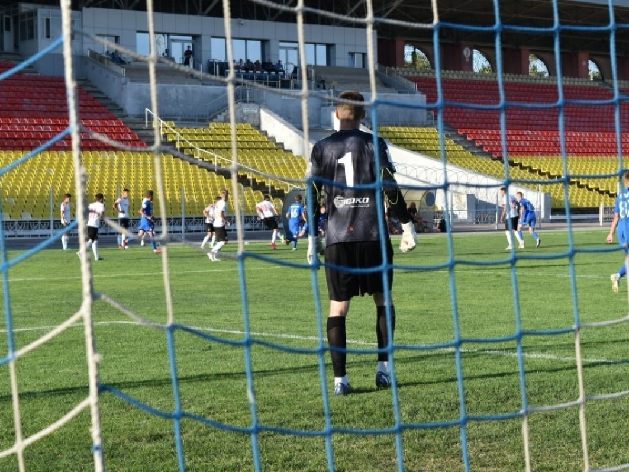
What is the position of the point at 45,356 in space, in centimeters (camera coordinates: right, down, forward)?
(-217, 97, 862)

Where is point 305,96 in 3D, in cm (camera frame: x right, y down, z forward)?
(-4, -61, 468)

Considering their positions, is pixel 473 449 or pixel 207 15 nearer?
pixel 473 449

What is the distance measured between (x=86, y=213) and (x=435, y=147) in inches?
1536

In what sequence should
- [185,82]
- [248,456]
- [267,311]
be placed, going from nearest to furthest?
[248,456], [267,311], [185,82]

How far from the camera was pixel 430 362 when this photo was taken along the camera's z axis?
7955 millimetres

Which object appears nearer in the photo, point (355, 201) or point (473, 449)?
point (473, 449)

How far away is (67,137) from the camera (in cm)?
3682

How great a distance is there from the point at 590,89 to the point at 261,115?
69.3ft

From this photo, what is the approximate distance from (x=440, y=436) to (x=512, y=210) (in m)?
18.8

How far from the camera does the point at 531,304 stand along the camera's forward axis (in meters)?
12.1

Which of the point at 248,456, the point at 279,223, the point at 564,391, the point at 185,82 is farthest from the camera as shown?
the point at 185,82

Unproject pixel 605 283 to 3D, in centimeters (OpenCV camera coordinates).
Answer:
(409, 67, 1494)

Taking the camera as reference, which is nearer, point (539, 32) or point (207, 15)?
point (539, 32)

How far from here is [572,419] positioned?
5.91 metres

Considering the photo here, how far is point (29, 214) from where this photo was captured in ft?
97.8

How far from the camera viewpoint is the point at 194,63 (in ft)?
139

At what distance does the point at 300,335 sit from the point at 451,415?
373cm

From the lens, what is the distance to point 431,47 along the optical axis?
177 ft

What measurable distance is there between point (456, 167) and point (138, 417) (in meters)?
32.1

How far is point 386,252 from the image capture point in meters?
5.46

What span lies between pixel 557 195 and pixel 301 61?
36.4 m

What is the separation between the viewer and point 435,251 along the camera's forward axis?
23.3m
